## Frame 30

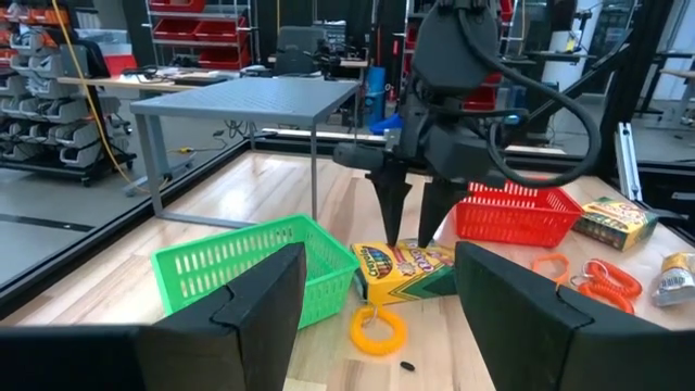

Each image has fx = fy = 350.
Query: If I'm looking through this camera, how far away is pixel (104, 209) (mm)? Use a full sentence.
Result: The range from the camera to pixel (104, 209) is 2232mm.
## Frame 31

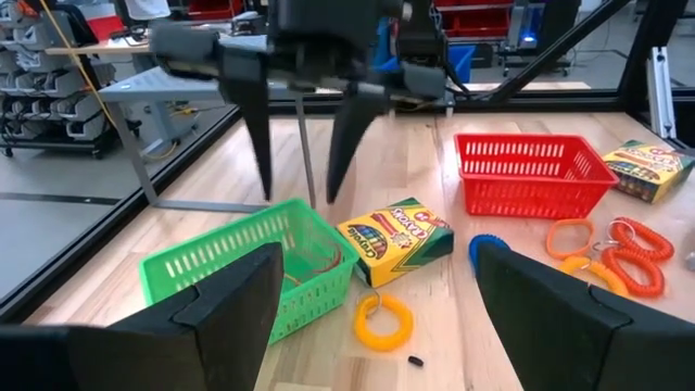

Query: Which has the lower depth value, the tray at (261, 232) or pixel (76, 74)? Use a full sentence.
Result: Between the tray at (261, 232) and pixel (76, 74), the one more in the foreground is the tray at (261, 232).
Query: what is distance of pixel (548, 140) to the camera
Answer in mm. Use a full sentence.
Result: The distance from the camera to pixel (548, 140) is 435mm.
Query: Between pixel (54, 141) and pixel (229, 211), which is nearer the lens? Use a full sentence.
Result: Comparing pixel (229, 211) with pixel (54, 141), the nearer to the camera is pixel (229, 211).
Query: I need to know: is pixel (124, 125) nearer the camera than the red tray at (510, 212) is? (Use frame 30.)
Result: no
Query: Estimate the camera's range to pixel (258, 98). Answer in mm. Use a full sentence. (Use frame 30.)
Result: The z-distance from the camera to pixel (258, 98) is 478mm.
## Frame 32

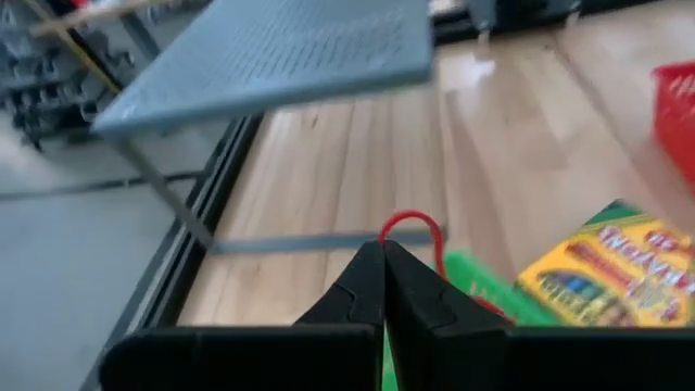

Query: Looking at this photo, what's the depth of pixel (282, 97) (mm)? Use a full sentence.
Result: Pixel (282, 97) is at a depth of 203mm.
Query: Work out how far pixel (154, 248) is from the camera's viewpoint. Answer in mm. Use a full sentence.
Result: Pixel (154, 248) is at a depth of 1611mm.
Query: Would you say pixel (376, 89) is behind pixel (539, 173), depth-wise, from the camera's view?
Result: no
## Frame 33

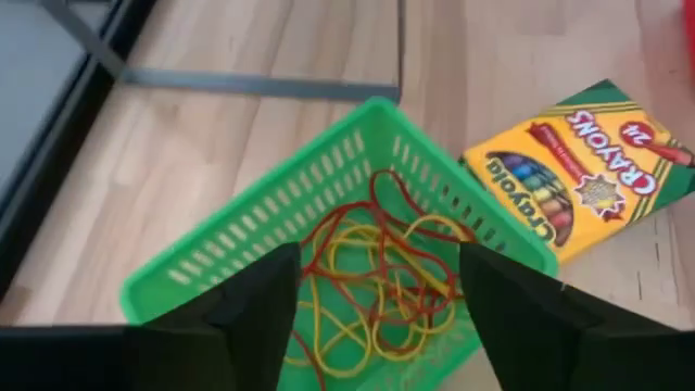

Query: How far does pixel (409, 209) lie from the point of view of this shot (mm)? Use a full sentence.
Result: Along the camera's viewing axis, pixel (409, 209) is 197mm out.
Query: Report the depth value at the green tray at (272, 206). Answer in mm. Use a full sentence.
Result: Relative to the camera, the green tray at (272, 206) sits at a depth of 174mm.
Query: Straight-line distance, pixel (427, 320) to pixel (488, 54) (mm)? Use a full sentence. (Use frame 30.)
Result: The distance separating pixel (427, 320) and pixel (488, 54) is roughly 228mm.
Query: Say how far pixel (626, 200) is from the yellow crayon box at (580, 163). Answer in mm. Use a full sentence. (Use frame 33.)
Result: Pixel (626, 200) and the yellow crayon box at (580, 163) sit about 27mm from each other.
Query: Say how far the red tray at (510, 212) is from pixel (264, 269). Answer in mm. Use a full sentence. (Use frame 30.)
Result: As the crow flies, the red tray at (510, 212) to pixel (264, 269) is 387mm.
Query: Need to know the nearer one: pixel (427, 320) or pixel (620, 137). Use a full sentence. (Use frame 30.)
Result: Of pixel (427, 320) and pixel (620, 137), the camera is closer to pixel (427, 320).
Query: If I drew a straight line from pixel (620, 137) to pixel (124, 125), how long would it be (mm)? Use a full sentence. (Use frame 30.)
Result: The distance of pixel (620, 137) from pixel (124, 125) is about 3525mm.
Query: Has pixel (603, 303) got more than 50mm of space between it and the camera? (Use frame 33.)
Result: yes
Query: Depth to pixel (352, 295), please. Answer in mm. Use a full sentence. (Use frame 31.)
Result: Along the camera's viewing axis, pixel (352, 295) is 319mm out.
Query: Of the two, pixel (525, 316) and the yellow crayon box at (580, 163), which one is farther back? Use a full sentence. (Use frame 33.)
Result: Of the two, pixel (525, 316) and the yellow crayon box at (580, 163), the farther is the yellow crayon box at (580, 163).
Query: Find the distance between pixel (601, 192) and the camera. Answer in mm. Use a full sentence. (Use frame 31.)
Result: From where the picture was taken, pixel (601, 192) is about 352mm away.
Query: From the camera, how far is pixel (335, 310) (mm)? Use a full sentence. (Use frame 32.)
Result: The camera sees pixel (335, 310) at a depth of 64mm.
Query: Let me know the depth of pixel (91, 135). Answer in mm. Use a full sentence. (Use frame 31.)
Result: The range from the camera to pixel (91, 135) is 2472mm.
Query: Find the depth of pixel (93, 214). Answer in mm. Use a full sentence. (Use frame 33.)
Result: The distance from the camera to pixel (93, 214) comes out to 239mm.
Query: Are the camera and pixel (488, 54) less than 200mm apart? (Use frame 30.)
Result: no
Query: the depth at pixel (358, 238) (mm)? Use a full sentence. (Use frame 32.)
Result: The z-distance from the camera to pixel (358, 238) is 310mm.
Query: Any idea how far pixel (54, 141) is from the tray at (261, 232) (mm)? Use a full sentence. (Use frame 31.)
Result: The estimated distance from the tray at (261, 232) to pixel (54, 141) is 3008mm.
